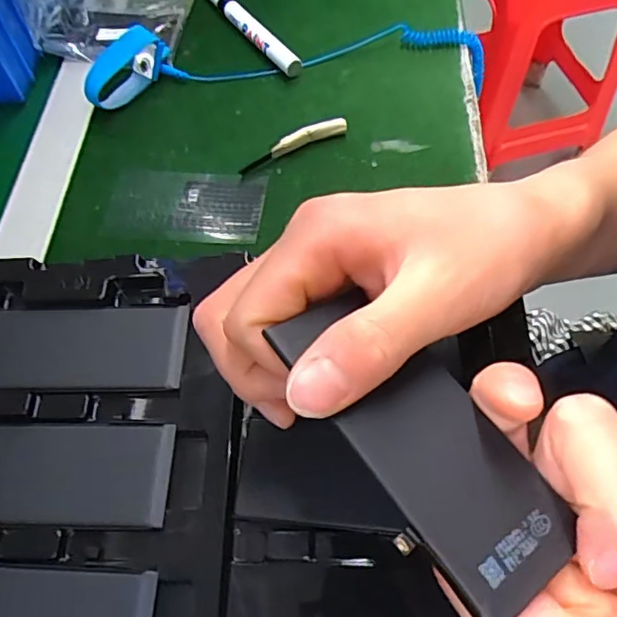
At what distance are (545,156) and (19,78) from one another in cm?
111.0

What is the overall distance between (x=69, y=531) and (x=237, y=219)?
0.220 metres

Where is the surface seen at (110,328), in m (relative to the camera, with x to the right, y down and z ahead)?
(-0.100, 0.010, 0.283)

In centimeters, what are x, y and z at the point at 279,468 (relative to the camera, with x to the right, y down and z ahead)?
(-1.2, 6.8, 23.7)

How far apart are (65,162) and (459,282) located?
0.348 meters

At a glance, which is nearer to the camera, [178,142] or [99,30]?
[178,142]

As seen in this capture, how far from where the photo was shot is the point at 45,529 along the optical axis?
0.772ft

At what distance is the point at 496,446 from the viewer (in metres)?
0.168

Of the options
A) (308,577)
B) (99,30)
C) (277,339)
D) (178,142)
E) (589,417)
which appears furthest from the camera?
(99,30)

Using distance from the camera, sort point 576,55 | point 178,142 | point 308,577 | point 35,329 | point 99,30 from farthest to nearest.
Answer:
point 576,55 > point 99,30 > point 178,142 > point 35,329 > point 308,577

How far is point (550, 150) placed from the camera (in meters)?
1.235

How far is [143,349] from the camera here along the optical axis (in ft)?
0.923

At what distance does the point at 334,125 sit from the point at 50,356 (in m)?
0.250

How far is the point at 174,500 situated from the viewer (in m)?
0.236

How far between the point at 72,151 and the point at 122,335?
20.7 cm

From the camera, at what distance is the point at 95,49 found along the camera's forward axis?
46.2 cm

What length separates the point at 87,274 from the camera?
287 mm

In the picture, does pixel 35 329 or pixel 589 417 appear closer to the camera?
pixel 589 417

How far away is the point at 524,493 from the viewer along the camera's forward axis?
0.159 meters

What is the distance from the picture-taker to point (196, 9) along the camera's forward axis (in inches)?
19.84

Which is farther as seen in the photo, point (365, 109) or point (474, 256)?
point (365, 109)

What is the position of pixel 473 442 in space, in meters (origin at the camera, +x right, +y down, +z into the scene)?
(0.049, 0.039, 0.165)

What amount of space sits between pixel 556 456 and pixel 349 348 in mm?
64
